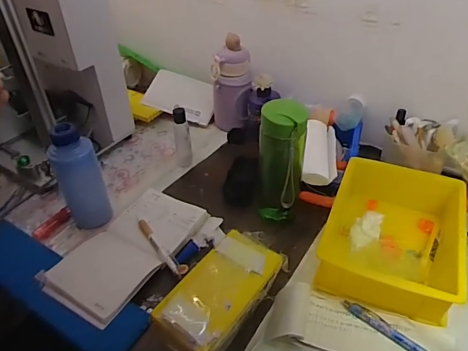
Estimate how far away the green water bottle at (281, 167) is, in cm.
61.0
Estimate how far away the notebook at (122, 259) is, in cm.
62.3
